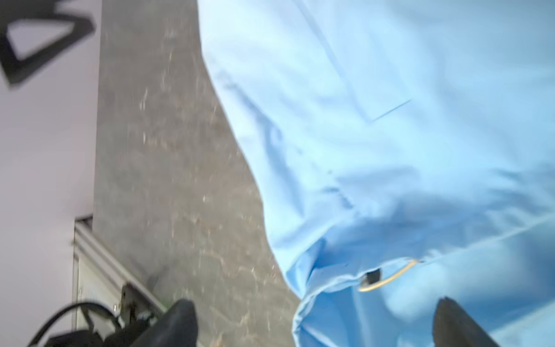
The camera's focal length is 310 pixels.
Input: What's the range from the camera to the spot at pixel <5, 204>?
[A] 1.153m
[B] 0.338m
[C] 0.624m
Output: C
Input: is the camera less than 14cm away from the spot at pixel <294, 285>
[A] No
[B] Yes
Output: A
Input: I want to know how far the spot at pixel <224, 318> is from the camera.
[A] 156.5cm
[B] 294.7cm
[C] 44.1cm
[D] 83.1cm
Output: C
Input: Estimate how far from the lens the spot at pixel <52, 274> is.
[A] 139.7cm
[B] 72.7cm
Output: B
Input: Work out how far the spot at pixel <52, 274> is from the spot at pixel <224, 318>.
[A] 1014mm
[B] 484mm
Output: B
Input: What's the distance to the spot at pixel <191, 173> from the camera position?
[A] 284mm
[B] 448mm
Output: B
